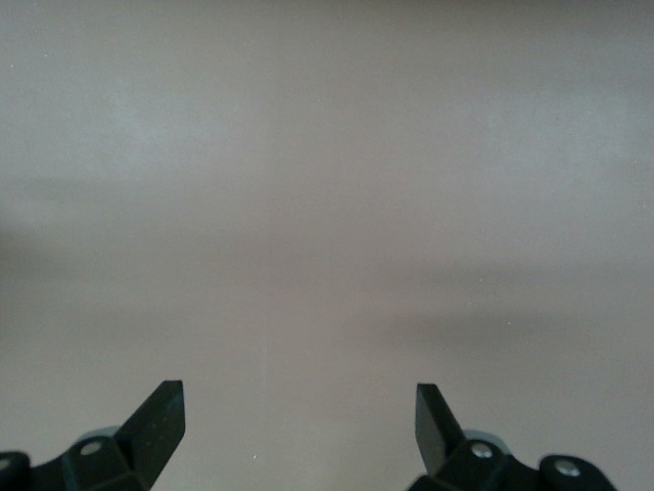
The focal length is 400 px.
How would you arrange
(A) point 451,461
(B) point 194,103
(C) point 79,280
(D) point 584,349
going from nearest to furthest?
(A) point 451,461 → (B) point 194,103 → (C) point 79,280 → (D) point 584,349

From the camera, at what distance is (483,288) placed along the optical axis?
0.566 m

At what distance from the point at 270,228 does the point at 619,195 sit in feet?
1.608

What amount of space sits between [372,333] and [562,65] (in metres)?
0.444

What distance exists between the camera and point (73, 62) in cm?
50.1

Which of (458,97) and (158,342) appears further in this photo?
(158,342)

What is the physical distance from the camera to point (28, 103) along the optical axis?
0.508 m

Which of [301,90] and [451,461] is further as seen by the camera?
[301,90]

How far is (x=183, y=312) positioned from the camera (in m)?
0.560

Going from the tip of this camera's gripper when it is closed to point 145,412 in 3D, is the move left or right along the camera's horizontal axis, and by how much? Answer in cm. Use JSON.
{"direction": "left", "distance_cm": 4.8}

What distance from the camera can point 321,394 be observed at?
58.7 cm

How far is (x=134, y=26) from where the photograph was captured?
49.6cm

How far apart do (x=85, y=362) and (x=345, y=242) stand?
41.5 centimetres

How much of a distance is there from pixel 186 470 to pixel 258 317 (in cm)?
27.2

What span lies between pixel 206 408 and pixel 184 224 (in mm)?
276

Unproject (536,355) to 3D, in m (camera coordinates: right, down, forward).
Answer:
(0.309, 0.161, 0.585)

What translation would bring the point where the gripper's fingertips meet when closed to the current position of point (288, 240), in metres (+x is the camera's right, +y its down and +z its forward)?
(-0.046, -0.068, 0.382)

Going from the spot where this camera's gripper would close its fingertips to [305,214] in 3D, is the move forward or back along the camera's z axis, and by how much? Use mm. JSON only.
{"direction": "forward", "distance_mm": 377}

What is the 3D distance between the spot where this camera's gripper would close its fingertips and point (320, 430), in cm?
48.4

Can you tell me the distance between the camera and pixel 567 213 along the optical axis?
0.551 m

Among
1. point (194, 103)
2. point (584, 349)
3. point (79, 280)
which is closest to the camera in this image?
point (194, 103)

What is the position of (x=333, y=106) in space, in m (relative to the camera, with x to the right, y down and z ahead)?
(0.005, -0.184, 0.519)

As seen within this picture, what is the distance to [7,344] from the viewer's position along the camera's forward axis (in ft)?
1.836

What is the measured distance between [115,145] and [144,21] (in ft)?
0.525

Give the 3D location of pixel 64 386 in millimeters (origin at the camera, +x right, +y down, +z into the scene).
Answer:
(-388, 203, 573)

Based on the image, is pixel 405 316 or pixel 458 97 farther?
pixel 405 316

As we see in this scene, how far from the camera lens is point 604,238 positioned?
55.8 cm
